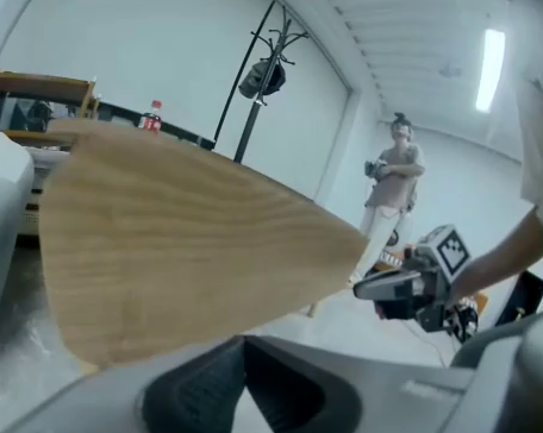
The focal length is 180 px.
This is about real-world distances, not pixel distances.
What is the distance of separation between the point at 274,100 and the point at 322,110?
869 mm

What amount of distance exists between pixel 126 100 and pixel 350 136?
8.706 ft

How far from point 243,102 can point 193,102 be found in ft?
1.508

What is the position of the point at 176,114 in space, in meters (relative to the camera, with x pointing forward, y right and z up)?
(1.135, -0.648, 0.767)

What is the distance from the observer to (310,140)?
2.265 meters

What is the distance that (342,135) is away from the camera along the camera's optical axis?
2.597m

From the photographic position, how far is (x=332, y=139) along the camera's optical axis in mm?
2612

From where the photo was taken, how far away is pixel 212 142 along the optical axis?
4.582 feet

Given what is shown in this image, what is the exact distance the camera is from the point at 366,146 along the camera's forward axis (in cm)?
303.7

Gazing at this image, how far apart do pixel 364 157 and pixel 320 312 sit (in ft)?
10.059

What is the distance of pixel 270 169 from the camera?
1.937 metres

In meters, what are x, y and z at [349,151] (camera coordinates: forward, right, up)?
(2.630, 1.158, 0.970)

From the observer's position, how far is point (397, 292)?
0.763ft

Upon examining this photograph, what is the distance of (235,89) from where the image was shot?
1390 mm

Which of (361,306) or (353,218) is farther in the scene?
(353,218)

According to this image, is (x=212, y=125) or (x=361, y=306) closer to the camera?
(x=361, y=306)

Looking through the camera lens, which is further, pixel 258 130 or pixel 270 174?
pixel 270 174

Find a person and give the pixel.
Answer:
[393,183]
